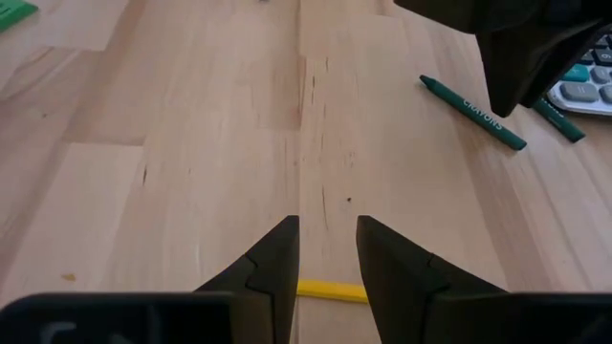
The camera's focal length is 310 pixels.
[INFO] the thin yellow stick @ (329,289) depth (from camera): 0.151 m
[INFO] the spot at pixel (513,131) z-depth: 0.224 m
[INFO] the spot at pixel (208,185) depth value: 0.174 m
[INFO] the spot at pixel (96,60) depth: 0.212 m
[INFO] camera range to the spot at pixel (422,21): 0.282 m
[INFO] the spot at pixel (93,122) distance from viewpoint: 0.186 m
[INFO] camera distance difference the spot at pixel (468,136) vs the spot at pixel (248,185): 0.039 m
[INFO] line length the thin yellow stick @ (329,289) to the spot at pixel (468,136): 0.148 m
